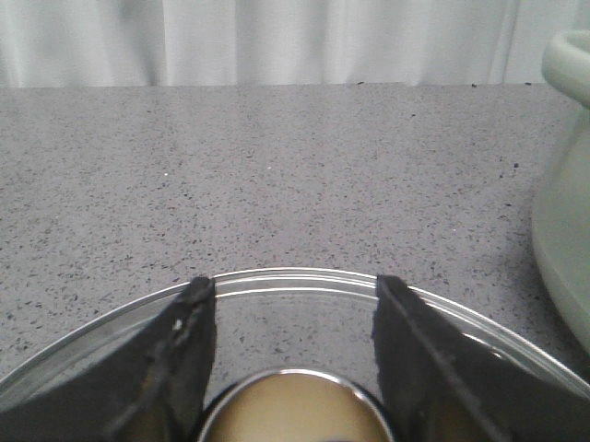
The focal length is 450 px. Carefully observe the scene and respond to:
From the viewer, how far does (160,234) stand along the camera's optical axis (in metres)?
0.27

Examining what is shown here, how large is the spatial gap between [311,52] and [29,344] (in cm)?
40.6

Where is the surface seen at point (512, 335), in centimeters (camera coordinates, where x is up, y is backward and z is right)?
(-5.6, -19.3, 9.1)

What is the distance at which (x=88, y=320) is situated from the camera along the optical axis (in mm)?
207

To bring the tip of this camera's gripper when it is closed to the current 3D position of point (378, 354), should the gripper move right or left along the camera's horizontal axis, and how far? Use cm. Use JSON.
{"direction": "right", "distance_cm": 2.1}

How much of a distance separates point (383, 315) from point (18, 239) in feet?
0.76

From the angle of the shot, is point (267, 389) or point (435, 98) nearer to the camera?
point (267, 389)

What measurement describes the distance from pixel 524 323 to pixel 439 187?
0.418ft

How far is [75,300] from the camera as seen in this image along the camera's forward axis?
218 millimetres

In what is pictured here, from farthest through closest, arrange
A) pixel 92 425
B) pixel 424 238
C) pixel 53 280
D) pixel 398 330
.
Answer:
pixel 424 238, pixel 53 280, pixel 398 330, pixel 92 425

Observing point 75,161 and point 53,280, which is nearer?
point 53,280

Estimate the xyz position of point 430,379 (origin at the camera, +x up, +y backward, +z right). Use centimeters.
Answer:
(-3.3, -8.6, 2.5)

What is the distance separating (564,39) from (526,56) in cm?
43.3

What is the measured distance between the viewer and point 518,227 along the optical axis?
0.28 meters

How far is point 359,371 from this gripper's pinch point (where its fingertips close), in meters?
0.08

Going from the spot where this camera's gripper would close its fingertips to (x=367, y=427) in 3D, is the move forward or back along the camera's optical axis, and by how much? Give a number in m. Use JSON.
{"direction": "back", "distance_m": 0.023}

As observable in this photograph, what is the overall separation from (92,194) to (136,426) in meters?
0.25

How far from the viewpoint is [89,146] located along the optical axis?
371 mm

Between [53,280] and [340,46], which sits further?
[340,46]

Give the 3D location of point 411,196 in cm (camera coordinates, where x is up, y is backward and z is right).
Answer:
(0.4, -30.5, 7.8)

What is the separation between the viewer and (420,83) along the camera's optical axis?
519 millimetres

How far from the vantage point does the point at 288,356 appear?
19.0 centimetres

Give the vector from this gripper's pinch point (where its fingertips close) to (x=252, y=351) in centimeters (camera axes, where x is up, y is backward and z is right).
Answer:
(-3.0, -7.6, -1.8)

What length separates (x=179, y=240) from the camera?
26.0 centimetres

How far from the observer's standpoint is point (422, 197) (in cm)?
30.4

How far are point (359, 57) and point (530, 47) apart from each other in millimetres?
189

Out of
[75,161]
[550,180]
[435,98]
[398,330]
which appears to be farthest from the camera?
[435,98]
